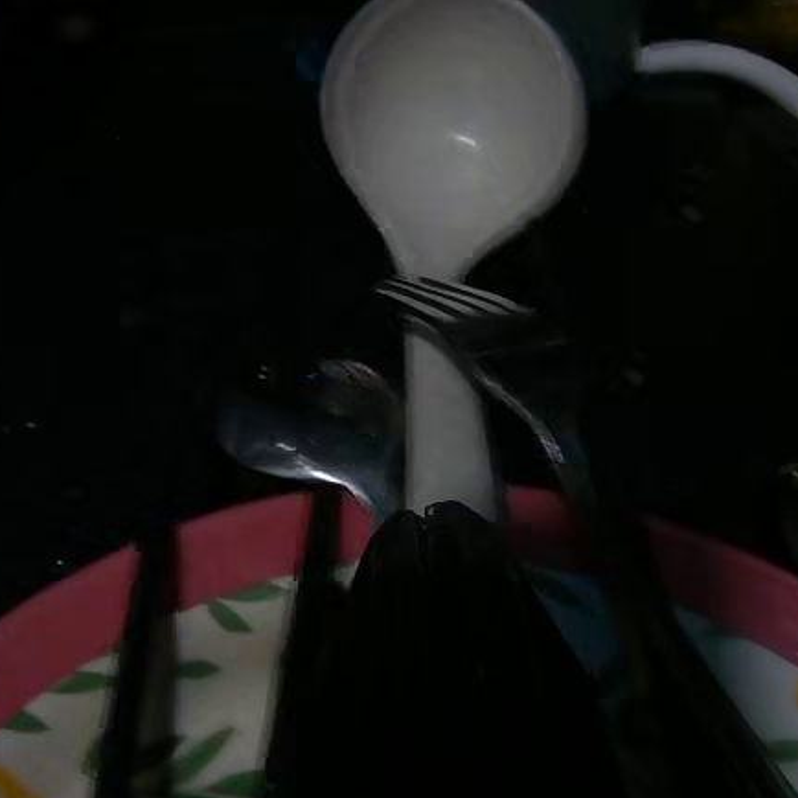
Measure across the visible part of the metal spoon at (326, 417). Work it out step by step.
Real size ≈ 2.7 cm
Endpoints: (300, 479), (351, 361)
Size in the image = √((351 − 300)² + (479 − 361)²) = 129 px
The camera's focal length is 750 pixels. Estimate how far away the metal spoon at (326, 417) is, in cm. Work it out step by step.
Depth = focal length × real size / size in the image = 750 × 2.7 / 129 = 15.7 cm
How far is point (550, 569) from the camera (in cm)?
13.5
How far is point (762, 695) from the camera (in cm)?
12.1
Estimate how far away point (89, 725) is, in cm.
12.5
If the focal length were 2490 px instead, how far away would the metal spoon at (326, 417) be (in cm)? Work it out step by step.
Depth = focal length × real size / size in the image = 2490 × 2.7 / 129 = 52.1 cm
